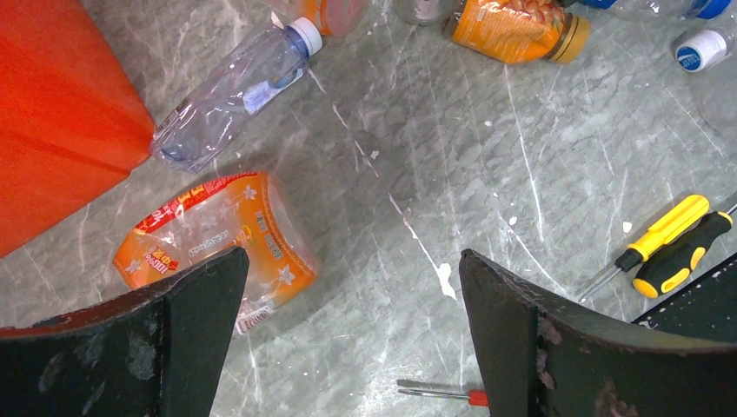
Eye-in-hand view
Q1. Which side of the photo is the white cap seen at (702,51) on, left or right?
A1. right

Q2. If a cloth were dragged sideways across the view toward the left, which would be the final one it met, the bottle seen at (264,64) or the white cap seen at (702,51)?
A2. the bottle

